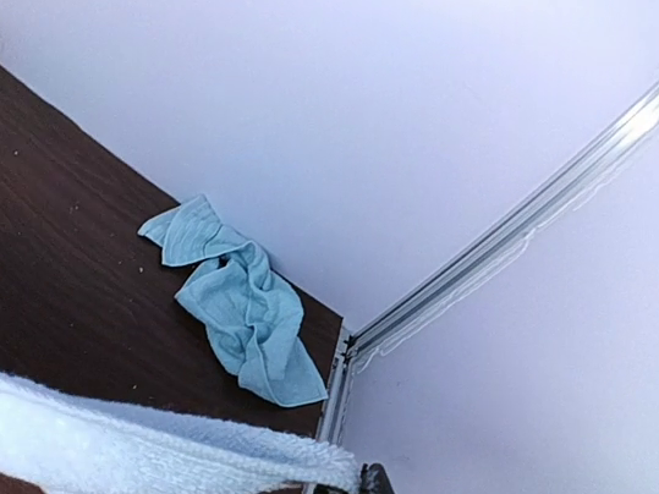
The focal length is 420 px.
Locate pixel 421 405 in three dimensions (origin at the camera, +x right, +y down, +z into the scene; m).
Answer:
(0.120, 0.209, 0.511)

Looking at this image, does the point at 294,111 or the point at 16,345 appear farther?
the point at 294,111

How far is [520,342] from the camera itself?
42.8cm

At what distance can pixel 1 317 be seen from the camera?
368 millimetres

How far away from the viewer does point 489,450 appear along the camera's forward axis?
0.365 m

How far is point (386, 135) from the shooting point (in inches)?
21.17

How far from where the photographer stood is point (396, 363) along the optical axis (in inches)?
24.93

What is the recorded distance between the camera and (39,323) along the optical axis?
0.397 m

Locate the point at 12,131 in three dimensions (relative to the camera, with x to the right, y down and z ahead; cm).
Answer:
(-50.5, -18.6, 51.1)

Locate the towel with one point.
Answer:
[98,451]

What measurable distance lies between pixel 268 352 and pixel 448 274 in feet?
0.969

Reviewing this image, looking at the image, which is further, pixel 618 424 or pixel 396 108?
pixel 396 108

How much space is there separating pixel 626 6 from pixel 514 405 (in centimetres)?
50.3

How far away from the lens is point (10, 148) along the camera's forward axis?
0.494m

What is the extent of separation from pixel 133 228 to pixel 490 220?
52.7 cm

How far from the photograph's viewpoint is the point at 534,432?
330 millimetres

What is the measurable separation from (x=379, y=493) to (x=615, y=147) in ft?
1.806

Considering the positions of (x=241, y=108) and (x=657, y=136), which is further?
(x=241, y=108)
